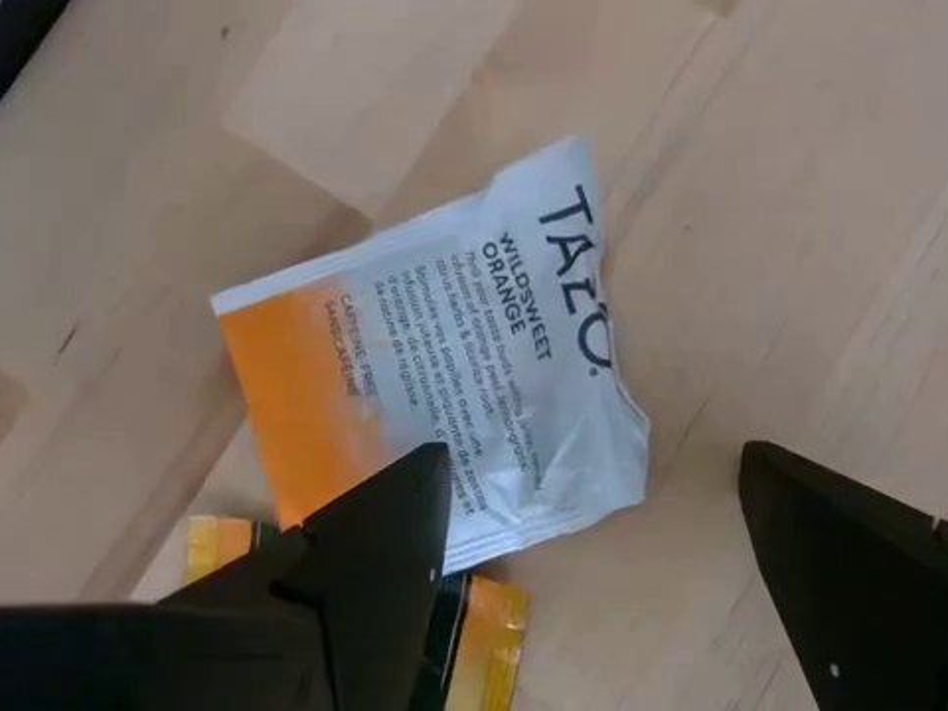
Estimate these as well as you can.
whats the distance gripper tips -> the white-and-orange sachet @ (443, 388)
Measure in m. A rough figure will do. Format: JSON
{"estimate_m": 0.04}
